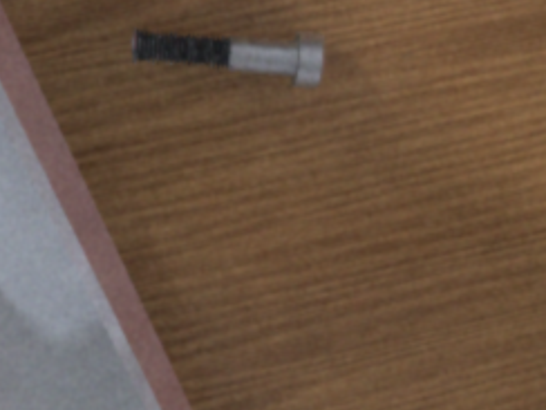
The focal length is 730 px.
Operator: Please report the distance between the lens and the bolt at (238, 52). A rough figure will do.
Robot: 5 inches.
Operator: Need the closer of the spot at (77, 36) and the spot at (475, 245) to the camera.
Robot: The spot at (77, 36).
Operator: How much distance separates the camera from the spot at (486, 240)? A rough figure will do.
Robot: 6 inches.
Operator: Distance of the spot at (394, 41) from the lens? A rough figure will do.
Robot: 5 inches.
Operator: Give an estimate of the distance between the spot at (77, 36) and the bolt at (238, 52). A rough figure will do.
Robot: 1 inch.
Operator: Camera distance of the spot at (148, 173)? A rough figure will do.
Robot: 5 inches.
